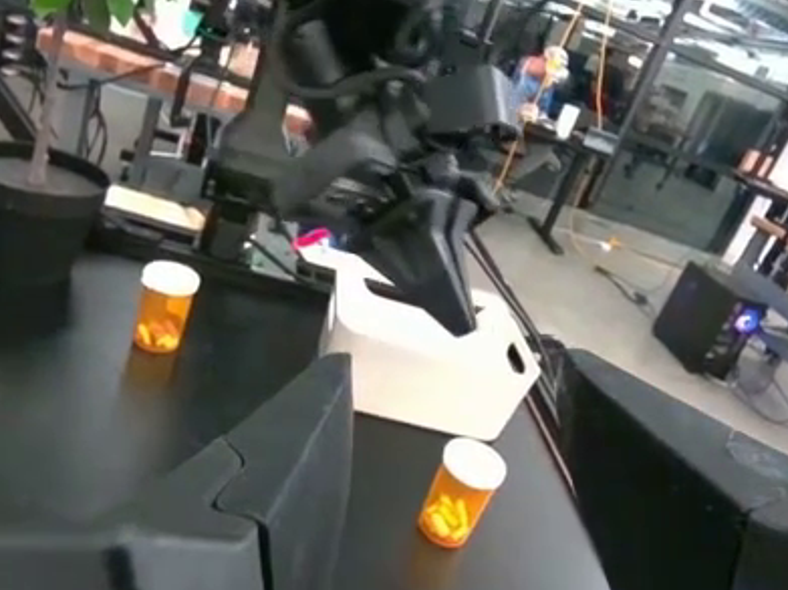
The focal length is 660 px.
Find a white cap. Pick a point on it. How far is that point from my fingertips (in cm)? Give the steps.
Where the fingertips would meet: at (469, 388), depth ≈ 10.9 cm
White cap: at (172, 278), depth ≈ 55.4 cm
Ahead = object depth − fingertip depth = 55.4 − 10.9 = 44.5 cm
Right of the fingertips ≈ -20.7 cm
Down from the fingertips ≈ -1.6 cm
Distance = √(ahead² + right² + down²) = √(44.5² + (-20.7)² + (-1.6)²) = 49.1 cm
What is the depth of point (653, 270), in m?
4.969
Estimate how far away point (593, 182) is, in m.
5.290
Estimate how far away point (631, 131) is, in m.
5.241
